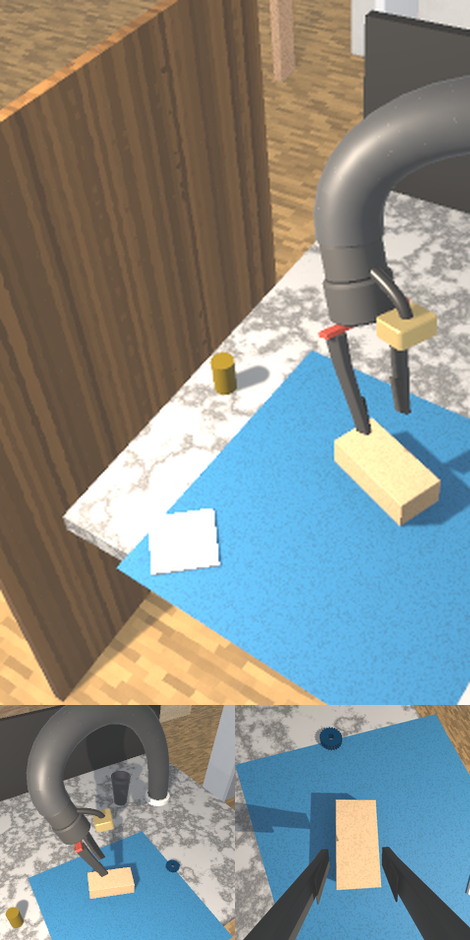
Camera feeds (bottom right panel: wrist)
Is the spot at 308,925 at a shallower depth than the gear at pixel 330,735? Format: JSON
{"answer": true}
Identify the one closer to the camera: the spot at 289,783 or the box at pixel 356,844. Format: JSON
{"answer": "box at pixel 356,844"}
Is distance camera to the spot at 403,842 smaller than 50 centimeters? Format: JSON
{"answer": true}
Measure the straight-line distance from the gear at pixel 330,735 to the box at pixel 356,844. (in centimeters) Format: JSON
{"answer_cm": 20.4}
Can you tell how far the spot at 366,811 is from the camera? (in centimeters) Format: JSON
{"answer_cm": 18.4}
